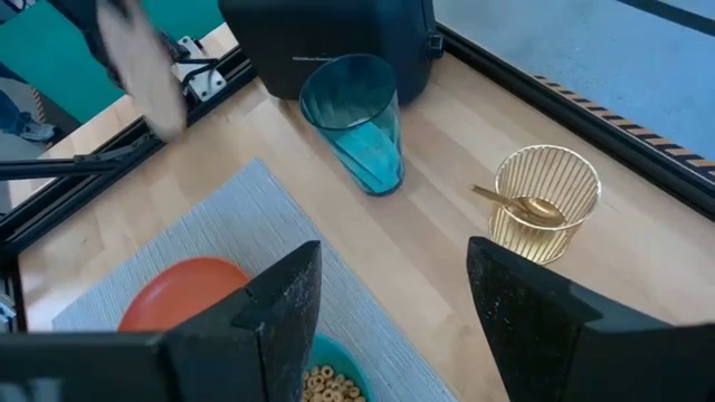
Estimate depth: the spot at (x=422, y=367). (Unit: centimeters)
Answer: 35.4 centimeters
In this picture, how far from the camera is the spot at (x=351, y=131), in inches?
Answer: 12.5 inches
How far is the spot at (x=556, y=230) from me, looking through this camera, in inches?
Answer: 11.0 inches
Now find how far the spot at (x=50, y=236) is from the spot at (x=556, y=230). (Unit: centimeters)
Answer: 72.3 centimeters
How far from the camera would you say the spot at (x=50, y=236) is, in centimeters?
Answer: 58.7 centimeters
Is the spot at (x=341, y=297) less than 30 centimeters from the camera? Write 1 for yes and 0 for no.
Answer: 0
